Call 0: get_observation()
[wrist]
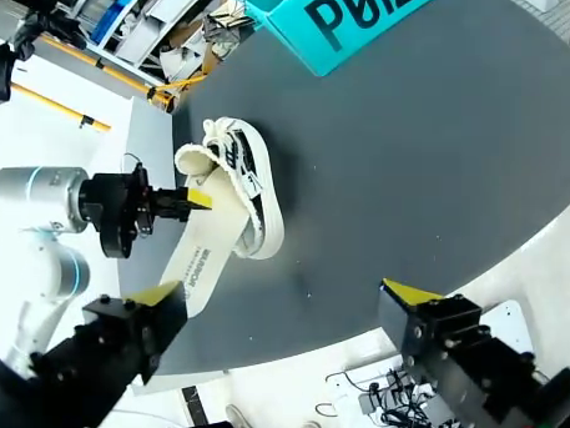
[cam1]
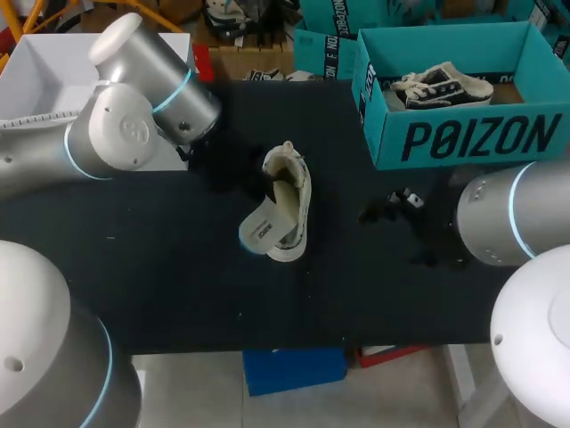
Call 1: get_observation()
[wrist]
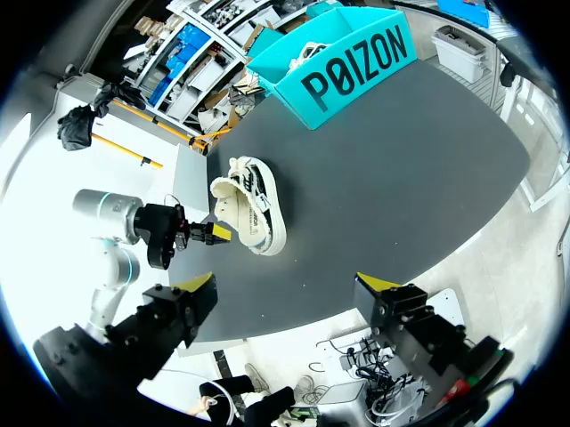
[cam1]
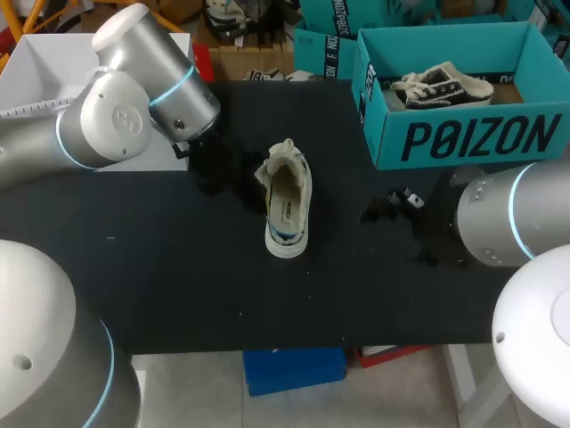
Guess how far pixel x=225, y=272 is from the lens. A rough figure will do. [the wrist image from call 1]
roughly 46 cm

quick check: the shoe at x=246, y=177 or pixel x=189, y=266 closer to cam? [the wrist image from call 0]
pixel x=189, y=266

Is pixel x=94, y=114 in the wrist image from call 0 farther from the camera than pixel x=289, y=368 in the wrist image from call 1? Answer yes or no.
yes

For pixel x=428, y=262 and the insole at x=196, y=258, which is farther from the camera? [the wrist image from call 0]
the insole at x=196, y=258

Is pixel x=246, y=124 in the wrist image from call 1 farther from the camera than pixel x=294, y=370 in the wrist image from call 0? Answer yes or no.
no

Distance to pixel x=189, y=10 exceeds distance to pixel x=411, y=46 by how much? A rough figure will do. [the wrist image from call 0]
roughly 160 cm

